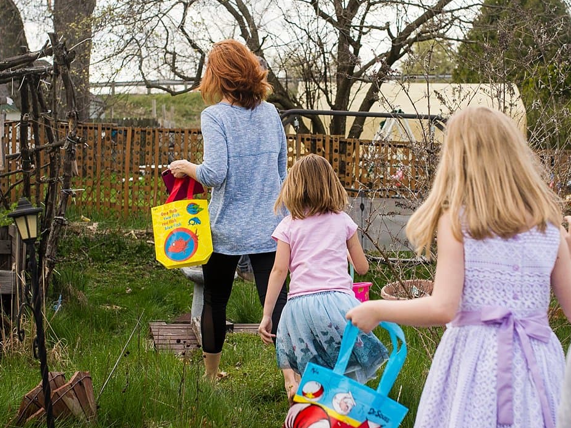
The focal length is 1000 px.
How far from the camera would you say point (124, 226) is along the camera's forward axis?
12.5 m

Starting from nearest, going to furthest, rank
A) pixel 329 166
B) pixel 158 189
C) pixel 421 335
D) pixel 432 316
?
pixel 432 316 → pixel 329 166 → pixel 421 335 → pixel 158 189

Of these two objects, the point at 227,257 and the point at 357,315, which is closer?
the point at 357,315

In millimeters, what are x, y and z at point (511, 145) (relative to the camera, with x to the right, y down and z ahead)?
(703, -212, 3082)

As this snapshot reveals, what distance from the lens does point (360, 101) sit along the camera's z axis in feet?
58.9

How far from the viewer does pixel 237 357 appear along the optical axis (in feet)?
22.4

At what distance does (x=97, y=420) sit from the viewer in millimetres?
4597

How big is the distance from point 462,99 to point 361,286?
13.7 feet

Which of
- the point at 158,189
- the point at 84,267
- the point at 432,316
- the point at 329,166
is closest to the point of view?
the point at 432,316

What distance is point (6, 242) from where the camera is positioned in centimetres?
704

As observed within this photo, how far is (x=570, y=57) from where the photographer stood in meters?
8.01

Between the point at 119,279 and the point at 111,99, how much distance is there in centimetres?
1662

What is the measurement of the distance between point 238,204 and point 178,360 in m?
0.94

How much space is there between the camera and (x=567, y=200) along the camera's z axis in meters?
7.12

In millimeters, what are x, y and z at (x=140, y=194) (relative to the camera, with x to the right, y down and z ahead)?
(-1984, -269, 13914)

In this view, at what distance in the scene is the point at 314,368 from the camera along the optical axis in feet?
10.4

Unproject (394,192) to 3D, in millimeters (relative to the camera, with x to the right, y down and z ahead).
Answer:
(869, -170, 7992)

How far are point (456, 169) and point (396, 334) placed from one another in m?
0.63

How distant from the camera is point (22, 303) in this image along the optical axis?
684 cm

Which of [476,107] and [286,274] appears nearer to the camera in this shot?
[476,107]

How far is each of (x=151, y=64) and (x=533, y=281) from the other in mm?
13749

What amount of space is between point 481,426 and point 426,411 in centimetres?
20

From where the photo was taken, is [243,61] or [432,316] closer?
[432,316]
